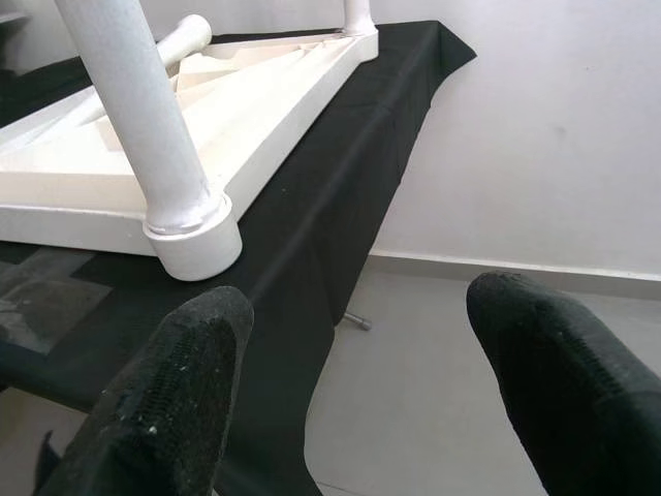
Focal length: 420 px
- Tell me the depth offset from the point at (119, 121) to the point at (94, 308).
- approx. 53 millimeters
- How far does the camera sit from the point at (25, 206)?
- approx. 382 millimeters
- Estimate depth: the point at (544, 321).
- approx. 71 millimeters
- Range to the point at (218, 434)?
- approx. 79 millimeters
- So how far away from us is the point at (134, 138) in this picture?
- approx. 267 millimeters
